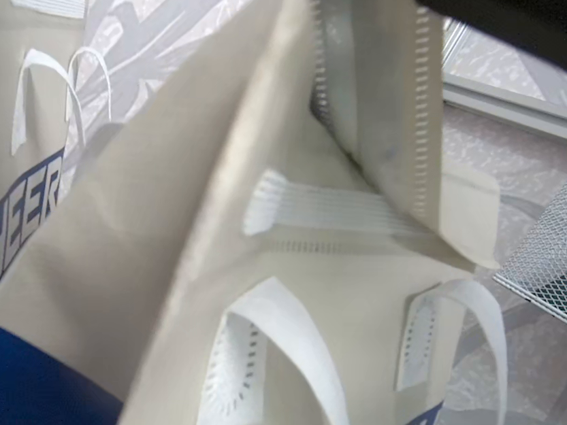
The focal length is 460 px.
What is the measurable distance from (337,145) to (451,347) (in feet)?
0.329

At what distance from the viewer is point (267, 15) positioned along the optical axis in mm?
75

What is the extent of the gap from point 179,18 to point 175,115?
20.07 inches

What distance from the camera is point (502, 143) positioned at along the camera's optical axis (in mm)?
731

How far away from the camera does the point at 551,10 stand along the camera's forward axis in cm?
9.4

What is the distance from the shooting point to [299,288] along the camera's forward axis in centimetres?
9.9

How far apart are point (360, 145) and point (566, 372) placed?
25.14 inches

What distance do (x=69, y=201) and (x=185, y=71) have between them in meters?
0.028

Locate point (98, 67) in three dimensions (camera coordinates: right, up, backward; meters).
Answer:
(-0.201, 0.150, -0.492)

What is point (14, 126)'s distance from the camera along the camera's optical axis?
0.155 metres

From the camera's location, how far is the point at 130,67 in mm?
518

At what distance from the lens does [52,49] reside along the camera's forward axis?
0.621 ft

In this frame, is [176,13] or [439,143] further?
[176,13]

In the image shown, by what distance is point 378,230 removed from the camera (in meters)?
0.113

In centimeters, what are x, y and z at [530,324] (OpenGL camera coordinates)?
(28.7, -13.5, -66.1)

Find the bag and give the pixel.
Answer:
(307, 375)
